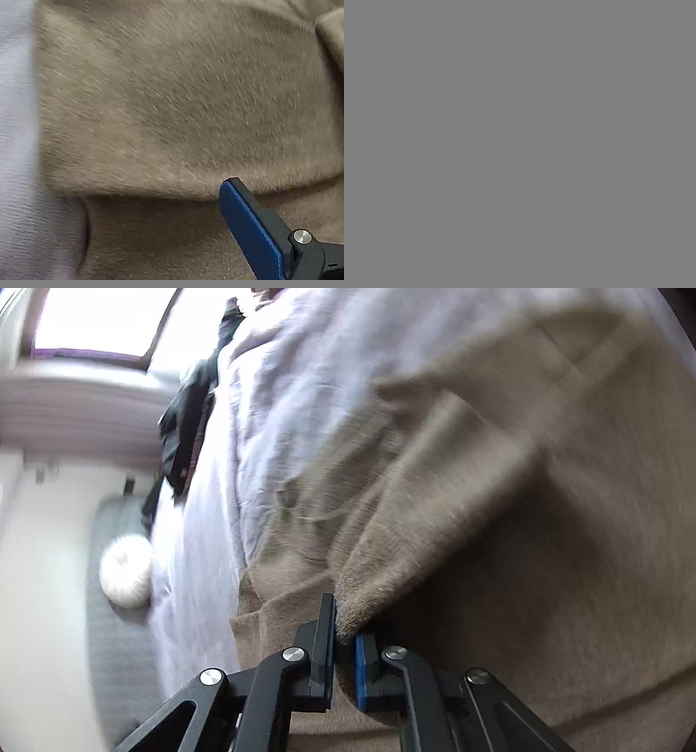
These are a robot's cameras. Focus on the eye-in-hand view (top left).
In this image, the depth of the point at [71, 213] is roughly 0.138 m.
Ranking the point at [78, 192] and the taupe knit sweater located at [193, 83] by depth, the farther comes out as the taupe knit sweater located at [193, 83].
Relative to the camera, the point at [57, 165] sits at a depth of 0.128 m.
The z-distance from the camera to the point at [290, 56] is 0.183 m.
